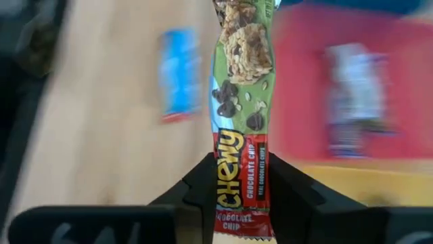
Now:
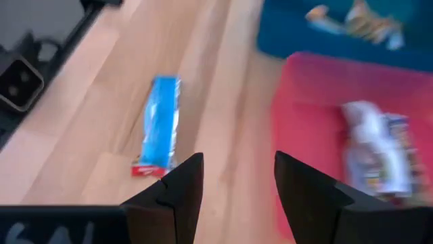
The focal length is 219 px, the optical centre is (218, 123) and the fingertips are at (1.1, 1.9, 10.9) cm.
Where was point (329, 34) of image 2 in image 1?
out of view
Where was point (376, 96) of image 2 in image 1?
[361, 37]
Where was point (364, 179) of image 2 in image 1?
[338, 110]
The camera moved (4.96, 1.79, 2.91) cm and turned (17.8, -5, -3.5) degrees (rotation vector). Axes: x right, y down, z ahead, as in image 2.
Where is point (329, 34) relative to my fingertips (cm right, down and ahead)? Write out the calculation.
Match in image 1: out of view, so can't triangulate
Estimated depth ≈ 25.8 cm
Right of the camera ≈ 13.2 cm
Down from the camera ≈ -10.6 cm
Offset = (right, down, depth) − fingertips = (13.2, -10.6, 25.8) − (1.1, 1.9, 10.9) = (12.1, -12.5, 14.9) cm
Between the fingers? no
